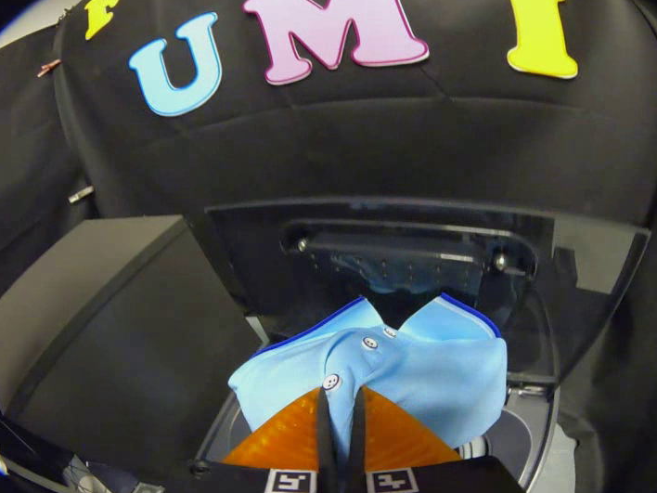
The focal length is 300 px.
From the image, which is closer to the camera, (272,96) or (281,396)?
(281,396)

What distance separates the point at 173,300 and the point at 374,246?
22.6 cm

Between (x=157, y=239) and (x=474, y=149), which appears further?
(x=474, y=149)

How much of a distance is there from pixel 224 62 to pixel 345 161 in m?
0.416

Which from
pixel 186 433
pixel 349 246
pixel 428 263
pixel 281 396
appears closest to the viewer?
pixel 281 396

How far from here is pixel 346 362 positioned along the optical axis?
5.58 inches

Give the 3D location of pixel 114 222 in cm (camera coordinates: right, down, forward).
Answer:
(-29.0, -4.2, 33.9)

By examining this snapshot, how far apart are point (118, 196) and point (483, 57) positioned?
4.039 feet

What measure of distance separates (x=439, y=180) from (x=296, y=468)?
64.8 cm

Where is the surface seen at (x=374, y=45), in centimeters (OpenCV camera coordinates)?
(8.0, -44.7, 45.7)

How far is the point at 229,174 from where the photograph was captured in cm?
78.0

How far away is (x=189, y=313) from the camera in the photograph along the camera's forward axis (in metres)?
0.309

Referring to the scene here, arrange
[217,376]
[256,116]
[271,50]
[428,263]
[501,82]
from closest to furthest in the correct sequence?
[428,263], [217,376], [501,82], [271,50], [256,116]

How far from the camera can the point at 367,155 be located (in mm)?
634

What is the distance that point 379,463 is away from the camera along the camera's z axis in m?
0.071

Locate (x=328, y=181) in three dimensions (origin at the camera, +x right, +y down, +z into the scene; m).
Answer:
(-0.002, -0.178, 0.711)

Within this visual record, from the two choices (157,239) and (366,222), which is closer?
(366,222)

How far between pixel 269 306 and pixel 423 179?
0.471 meters

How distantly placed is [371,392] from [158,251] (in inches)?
9.94

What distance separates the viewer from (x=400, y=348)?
0.149m

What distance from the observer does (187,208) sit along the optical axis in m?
0.919

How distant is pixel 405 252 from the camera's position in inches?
7.05

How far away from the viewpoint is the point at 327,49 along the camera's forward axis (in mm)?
492
